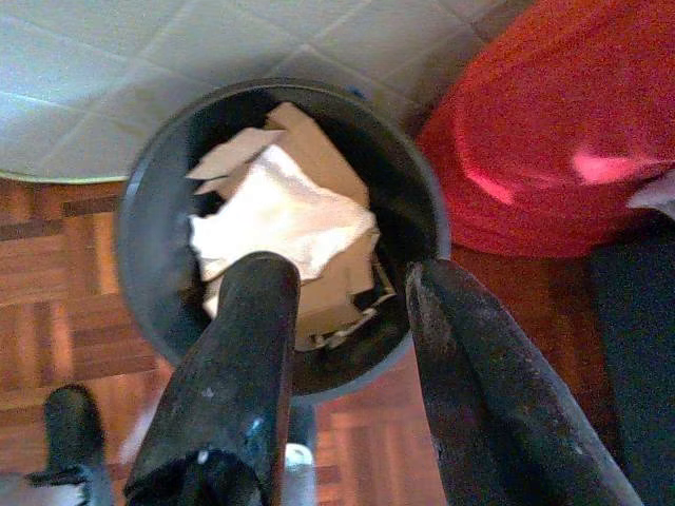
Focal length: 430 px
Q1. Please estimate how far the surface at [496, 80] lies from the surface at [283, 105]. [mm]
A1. It comes to 218 mm.

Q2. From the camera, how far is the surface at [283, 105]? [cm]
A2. The camera is 45.0 cm from the surface at [283, 105].

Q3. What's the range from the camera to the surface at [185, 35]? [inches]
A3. Depth: 14.4 in.

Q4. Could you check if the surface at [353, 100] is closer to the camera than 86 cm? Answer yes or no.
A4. yes

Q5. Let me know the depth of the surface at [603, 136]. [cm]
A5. That's 28.1 cm.

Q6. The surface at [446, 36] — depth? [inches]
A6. 16.8 in or so.

